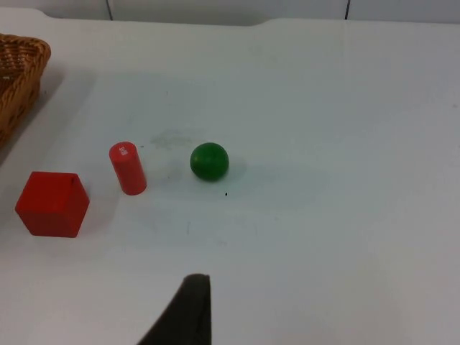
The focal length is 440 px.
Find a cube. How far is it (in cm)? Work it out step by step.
Pixel: (52, 203)
Edges: (17, 202), (88, 206)
Apparent span = sqrt((88 - 17)**2 + (206 - 202)**2) = 71 px
True span ~ 7.3 cm
Depth = focal length * true span / apparent span = 440 * 7.3 / 71 = 45.2 cm
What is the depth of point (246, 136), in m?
0.556
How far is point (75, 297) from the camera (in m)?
0.421
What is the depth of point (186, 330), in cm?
8.0
